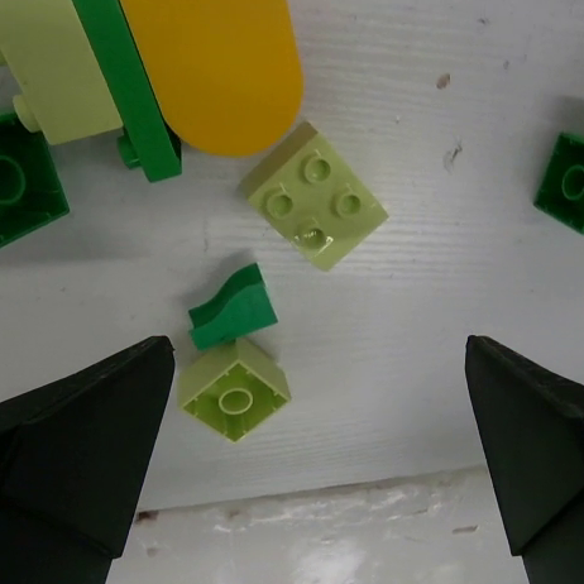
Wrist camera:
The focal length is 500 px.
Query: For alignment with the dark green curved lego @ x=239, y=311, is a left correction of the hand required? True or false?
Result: True.
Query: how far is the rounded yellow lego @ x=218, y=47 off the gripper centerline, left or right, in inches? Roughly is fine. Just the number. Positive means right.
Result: -1
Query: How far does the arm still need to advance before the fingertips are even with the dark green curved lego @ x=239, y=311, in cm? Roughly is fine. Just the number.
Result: 3
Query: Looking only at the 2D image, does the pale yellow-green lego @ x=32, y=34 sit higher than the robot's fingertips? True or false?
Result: True.
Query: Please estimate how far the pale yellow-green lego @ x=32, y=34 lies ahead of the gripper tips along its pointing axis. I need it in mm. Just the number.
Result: 35
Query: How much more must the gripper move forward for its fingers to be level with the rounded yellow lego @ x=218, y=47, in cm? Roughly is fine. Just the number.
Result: 4
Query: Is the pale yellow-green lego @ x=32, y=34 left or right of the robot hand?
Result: left
